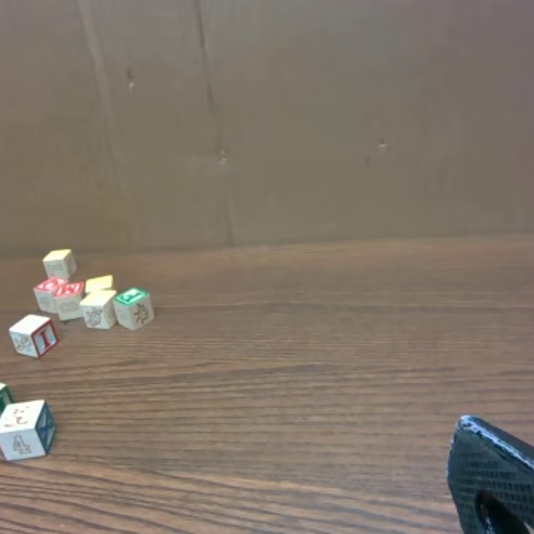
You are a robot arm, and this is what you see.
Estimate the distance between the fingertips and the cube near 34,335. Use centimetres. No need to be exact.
Approximately 42 centimetres.

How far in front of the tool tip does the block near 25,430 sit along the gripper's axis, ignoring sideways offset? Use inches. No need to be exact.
Something like 7 inches.

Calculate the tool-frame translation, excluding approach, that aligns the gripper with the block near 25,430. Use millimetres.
Move the gripper 136 millimetres left and 179 millimetres down.

